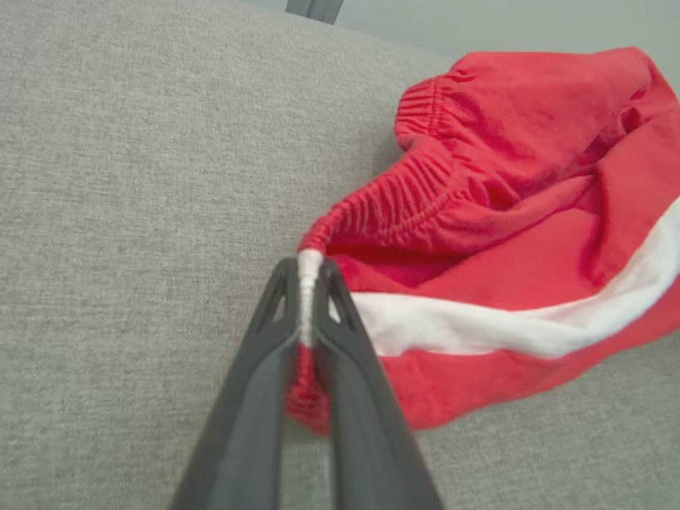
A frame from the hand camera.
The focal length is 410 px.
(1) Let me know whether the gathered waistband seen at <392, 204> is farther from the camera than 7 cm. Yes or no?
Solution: yes
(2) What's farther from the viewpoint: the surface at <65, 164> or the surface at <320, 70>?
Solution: surface at <320, 70>
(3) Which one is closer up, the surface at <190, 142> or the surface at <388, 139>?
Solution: surface at <190, 142>
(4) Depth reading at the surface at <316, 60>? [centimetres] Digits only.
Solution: 23.3
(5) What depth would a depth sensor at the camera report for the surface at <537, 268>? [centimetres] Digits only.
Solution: 15.8
